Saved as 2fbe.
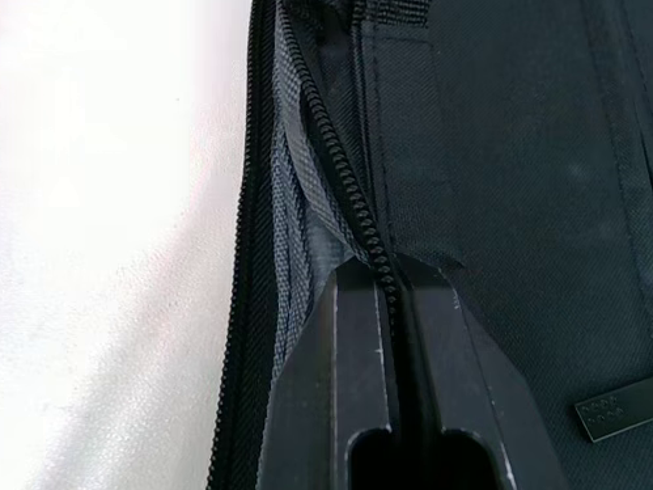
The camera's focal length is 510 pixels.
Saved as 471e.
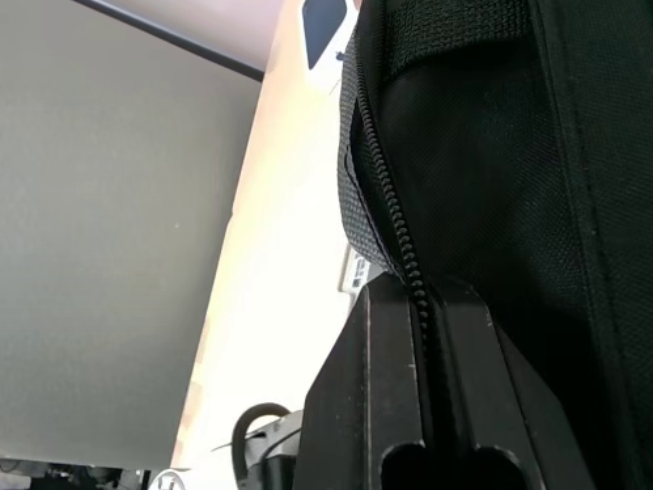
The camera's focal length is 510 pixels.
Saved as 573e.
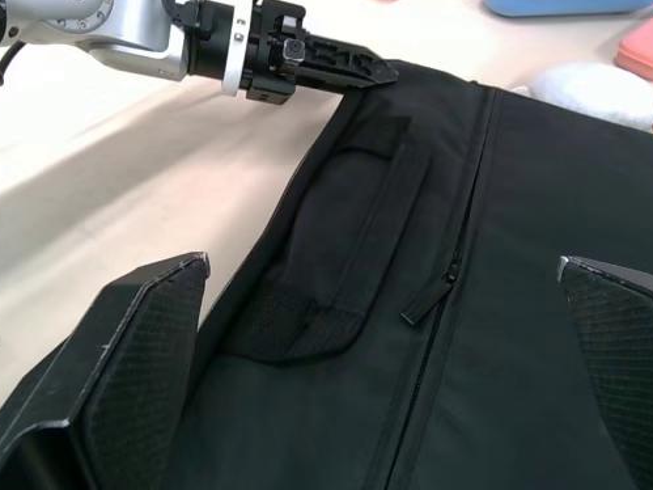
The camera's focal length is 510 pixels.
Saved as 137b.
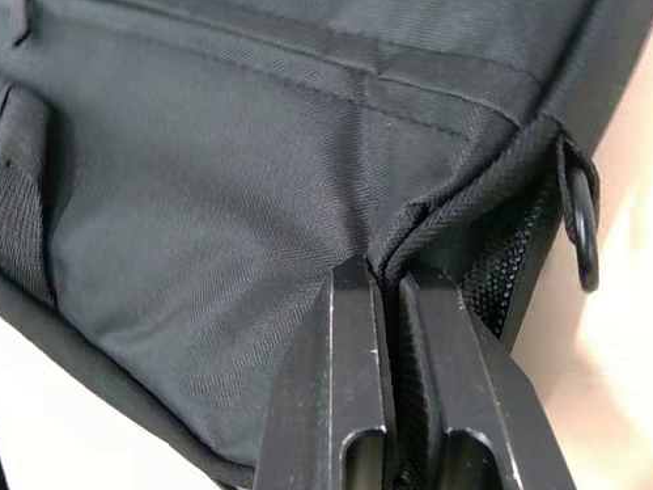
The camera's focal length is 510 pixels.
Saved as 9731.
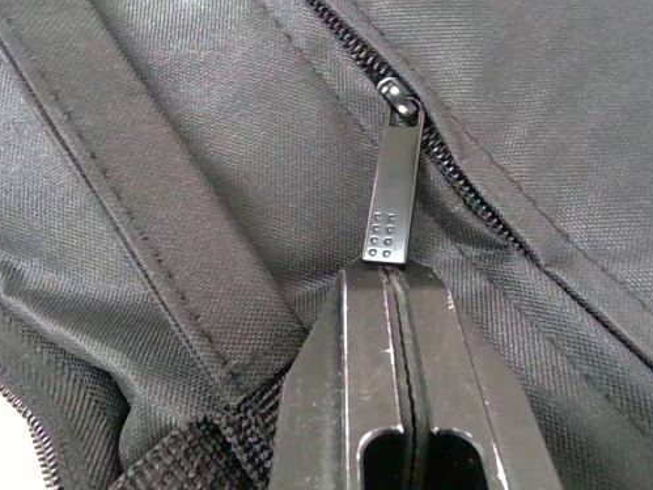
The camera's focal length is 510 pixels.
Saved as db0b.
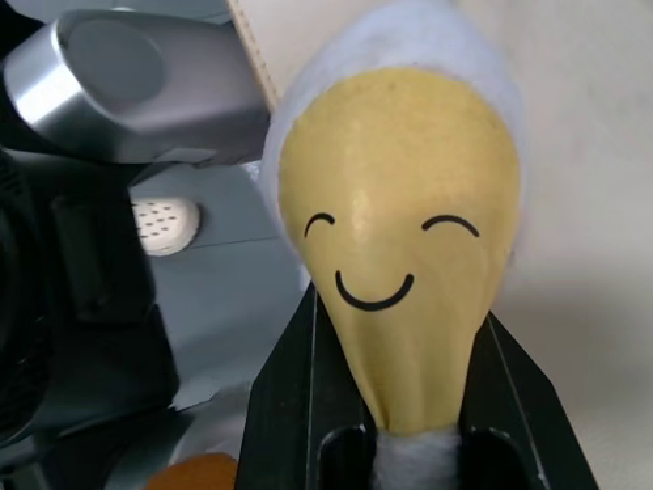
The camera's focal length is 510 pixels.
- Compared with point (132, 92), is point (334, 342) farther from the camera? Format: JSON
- {"result": false}
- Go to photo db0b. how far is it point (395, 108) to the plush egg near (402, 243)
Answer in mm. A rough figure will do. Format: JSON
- {"result_mm": 18}
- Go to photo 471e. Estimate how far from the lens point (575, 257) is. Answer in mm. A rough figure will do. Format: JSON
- {"result_mm": 93}
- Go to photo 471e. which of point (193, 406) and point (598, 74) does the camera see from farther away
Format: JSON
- {"result": "point (193, 406)"}
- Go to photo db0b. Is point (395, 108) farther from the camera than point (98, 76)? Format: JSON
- {"result": false}
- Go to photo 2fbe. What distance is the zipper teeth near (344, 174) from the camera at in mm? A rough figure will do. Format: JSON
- {"result_mm": 91}
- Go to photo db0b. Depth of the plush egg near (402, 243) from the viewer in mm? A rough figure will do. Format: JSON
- {"result_mm": 63}
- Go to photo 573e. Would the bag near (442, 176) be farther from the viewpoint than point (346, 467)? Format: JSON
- {"result": true}
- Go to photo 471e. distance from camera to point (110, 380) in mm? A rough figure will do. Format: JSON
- {"result_mm": 750}
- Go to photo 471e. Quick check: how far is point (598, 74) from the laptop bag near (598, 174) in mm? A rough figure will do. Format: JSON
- {"result_mm": 23}
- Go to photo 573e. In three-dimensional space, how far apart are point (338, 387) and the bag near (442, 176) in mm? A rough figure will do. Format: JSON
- {"result_mm": 152}
